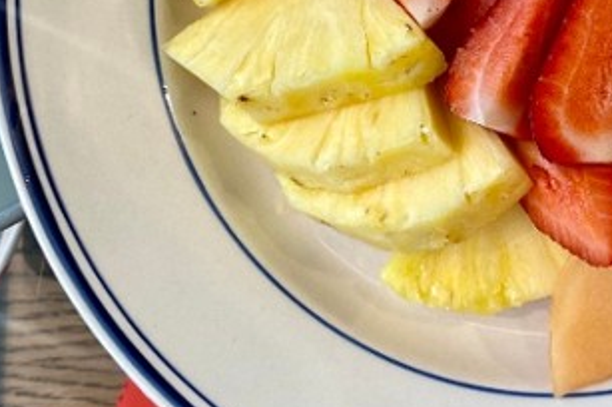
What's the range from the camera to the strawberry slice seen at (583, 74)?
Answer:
about 53.1 cm
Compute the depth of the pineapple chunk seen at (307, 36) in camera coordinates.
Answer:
about 52.9 cm
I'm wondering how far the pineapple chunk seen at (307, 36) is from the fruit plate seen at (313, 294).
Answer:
about 7.9 cm
